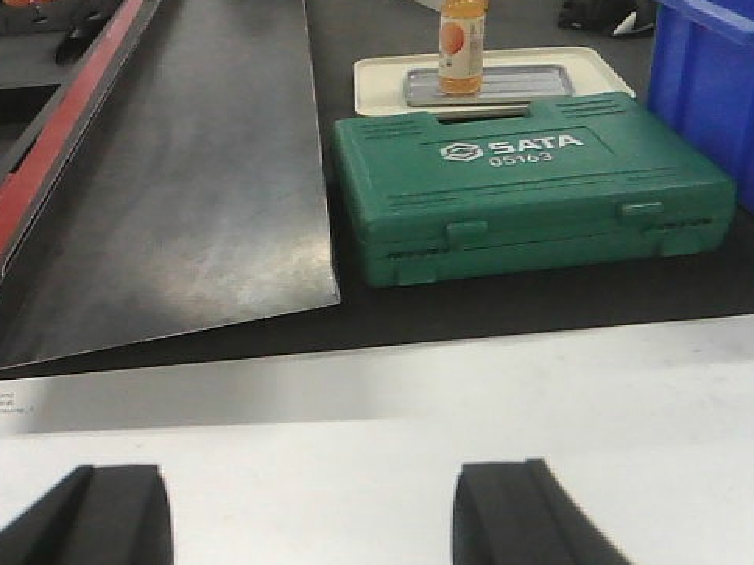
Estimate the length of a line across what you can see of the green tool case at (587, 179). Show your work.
Physical size ≈ 33.7 cm
Opposite edges: (348, 205), (717, 166)
Apparent size = √((717 - 348)² + (205 - 166)²) = 371 px
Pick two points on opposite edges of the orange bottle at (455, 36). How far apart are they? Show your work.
Physical size ≈ 6.0 cm
Opposite edges: (439, 35), (483, 38)
Apparent size = √((483 - 439)² + (38 - 35)²) = 44 px
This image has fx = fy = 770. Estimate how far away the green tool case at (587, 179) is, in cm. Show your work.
Depth = focal length × physical size / apparent size = 770 × 33.7 / 371 = 69.9 cm
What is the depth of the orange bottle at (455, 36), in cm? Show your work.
Depth = focal length × physical size / apparent size = 770 × 6.0 / 44 = 105.0 cm
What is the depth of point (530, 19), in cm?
143.8
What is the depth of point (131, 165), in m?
0.949
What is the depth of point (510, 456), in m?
0.581
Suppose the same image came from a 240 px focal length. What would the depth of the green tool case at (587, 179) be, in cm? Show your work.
Depth = focal length × physical size / apparent size = 240 × 33.7 / 371 = 21.8 cm
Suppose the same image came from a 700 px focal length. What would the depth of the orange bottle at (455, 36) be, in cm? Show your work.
Depth = focal length × physical size / apparent size = 700 × 6.0 / 44 = 95.5 cm
